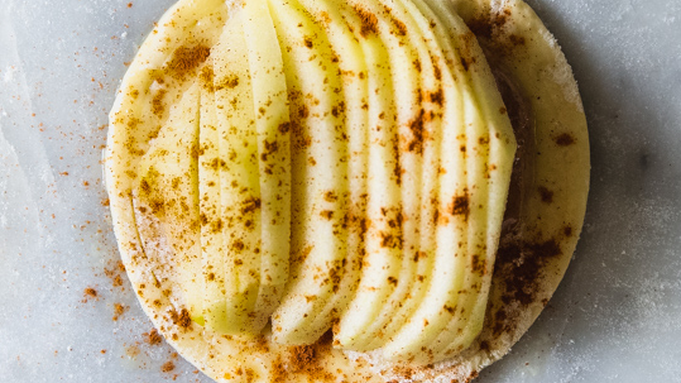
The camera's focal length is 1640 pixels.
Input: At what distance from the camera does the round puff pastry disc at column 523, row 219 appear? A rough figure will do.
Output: The round puff pastry disc at column 523, row 219 sits about 32 cm away.
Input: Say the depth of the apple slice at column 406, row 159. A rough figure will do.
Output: Its depth is about 30 cm.
